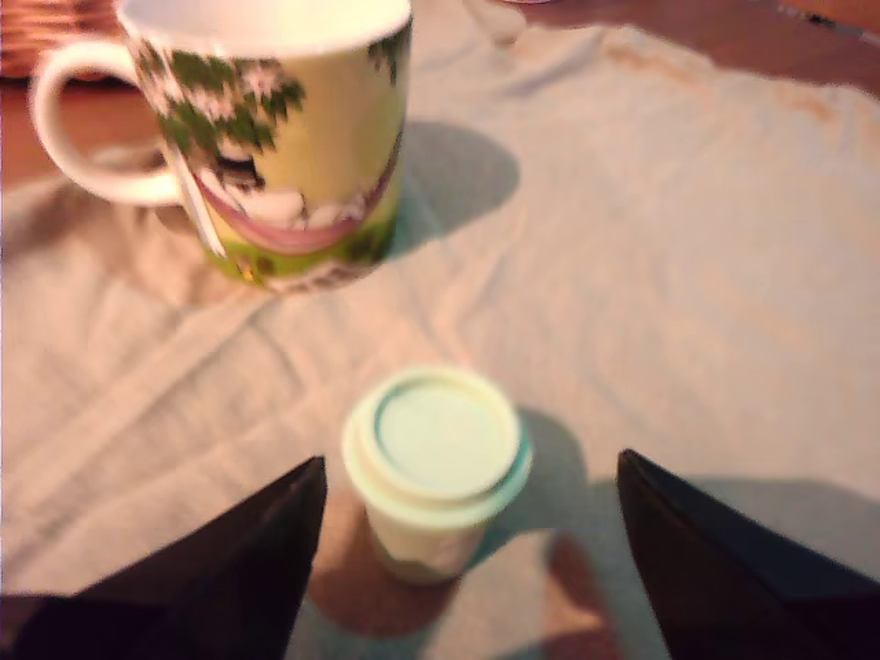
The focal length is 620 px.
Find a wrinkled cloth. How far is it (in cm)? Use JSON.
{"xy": [660, 275], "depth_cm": 22.5}
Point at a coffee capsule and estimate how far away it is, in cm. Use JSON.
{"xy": [437, 469], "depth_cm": 11.1}
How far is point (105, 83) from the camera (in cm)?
30.6
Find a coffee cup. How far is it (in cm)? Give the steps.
Pixel: (282, 138)
Edges: (43, 145), (400, 145)
Apparent span = 400 − 43 = 357 px
Real span ≈ 10.4 cm
Distance from the camera = focal length × real span / apparent span = 620 × 10.4 / 357 = 18.1 cm
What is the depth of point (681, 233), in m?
0.246
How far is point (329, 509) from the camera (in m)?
0.147
